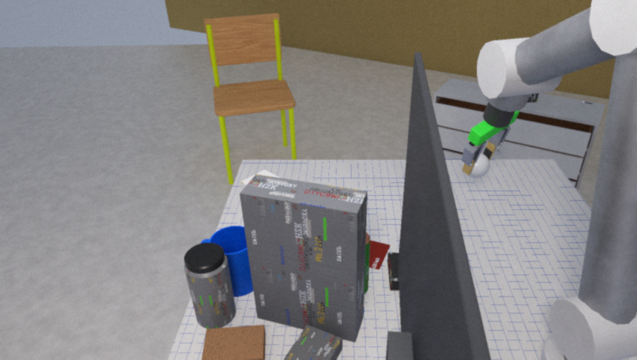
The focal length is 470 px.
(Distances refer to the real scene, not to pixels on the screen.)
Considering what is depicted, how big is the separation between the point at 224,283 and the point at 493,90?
57.6 centimetres

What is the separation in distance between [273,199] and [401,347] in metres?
0.314

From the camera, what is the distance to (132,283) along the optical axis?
207.7cm

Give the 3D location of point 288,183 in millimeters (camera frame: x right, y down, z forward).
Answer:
(-49, 5, 755)

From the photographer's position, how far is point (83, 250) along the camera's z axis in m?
2.279

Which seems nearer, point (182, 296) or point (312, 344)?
point (312, 344)

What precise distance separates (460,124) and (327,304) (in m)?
1.569

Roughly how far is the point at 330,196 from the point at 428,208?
325 mm

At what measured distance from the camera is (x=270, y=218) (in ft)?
2.433

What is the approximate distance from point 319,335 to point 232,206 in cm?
48.8

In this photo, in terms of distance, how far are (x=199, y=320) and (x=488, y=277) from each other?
57.5cm

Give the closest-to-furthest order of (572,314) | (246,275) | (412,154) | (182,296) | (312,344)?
(412,154) → (572,314) → (312,344) → (246,275) → (182,296)

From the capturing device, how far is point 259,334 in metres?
0.821

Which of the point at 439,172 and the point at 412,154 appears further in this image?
the point at 412,154

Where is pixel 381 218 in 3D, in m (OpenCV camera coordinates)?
(0.153, 0.093, 1.137)

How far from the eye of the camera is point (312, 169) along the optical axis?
1.341 m

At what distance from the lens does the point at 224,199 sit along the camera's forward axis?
262.1cm

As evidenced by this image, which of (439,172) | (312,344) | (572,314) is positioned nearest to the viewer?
(439,172)

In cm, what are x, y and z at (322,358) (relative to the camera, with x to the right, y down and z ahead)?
(0.7, 29.3, 77.4)

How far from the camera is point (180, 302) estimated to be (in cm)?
197.5

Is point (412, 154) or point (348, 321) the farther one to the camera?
point (348, 321)

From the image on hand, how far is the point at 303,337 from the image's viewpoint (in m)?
0.811

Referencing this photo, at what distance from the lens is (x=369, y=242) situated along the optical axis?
34.10 inches
